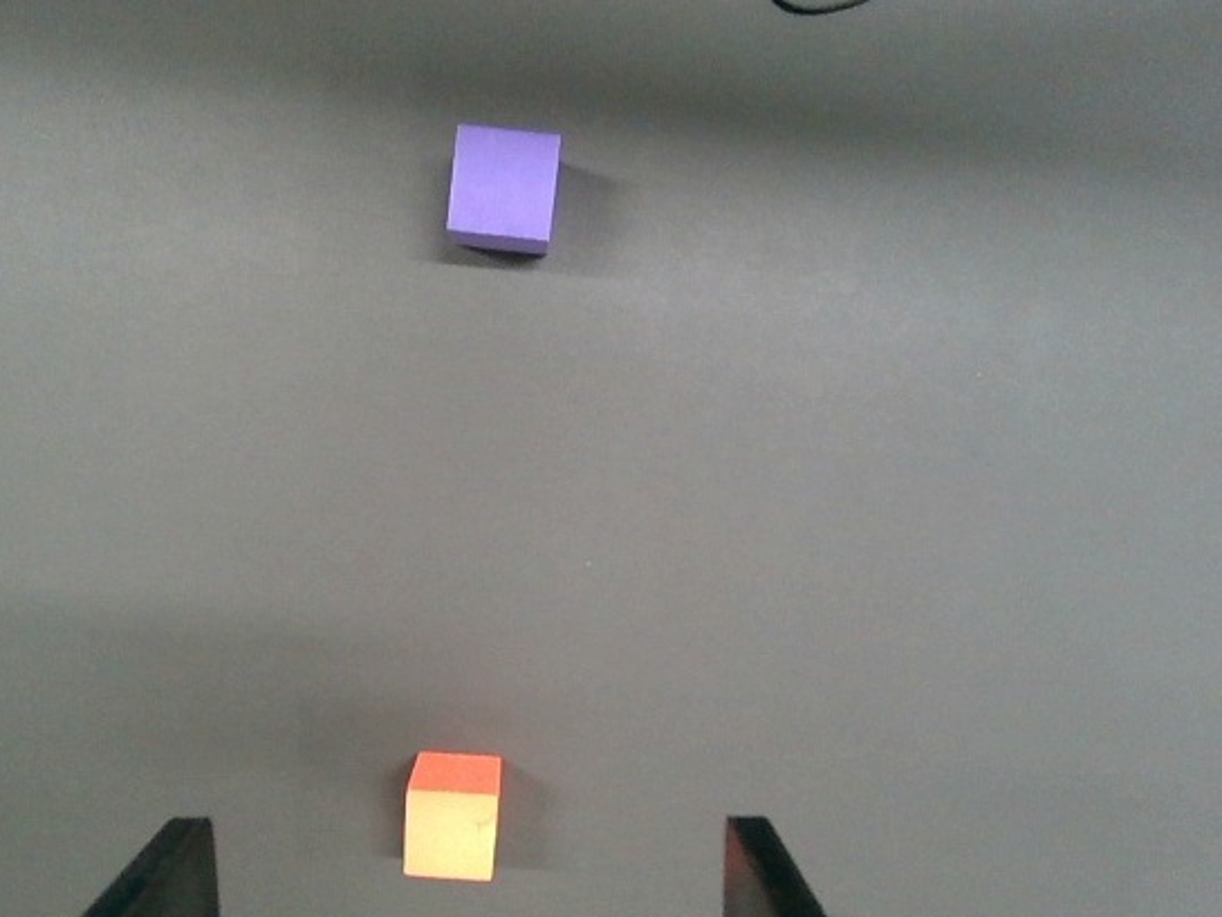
width across the purple block near x=507, y=169: 0.062 m.
